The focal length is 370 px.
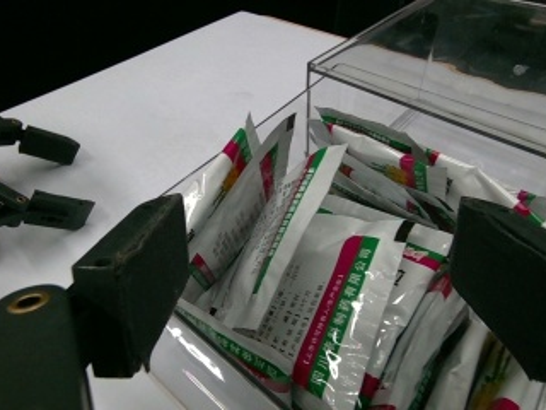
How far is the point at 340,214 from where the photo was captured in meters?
0.165

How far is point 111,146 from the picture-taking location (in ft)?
1.142

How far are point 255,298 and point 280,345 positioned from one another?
3.2 cm

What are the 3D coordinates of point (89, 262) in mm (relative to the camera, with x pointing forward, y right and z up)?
(65, -32, -10)

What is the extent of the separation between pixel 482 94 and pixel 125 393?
35.9 cm

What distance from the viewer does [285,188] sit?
14.7 centimetres

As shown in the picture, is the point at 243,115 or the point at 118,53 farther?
the point at 118,53

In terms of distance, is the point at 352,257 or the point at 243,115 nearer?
the point at 352,257

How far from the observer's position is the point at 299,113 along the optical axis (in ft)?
0.669

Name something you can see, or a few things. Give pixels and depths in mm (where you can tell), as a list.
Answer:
- sachets (328, 282): 137 mm
- clear box (471, 94)

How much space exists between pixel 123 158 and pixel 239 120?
11.3 cm

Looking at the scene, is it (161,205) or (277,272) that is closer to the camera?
(161,205)

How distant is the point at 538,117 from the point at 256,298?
32.3 cm

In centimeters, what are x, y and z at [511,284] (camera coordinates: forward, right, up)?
(7.3, 4.8, -1.6)

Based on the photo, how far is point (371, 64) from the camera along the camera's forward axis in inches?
9.80

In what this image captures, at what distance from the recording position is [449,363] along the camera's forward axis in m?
0.107

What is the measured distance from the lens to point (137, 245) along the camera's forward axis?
0.071 meters

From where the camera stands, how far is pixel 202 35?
51.8cm
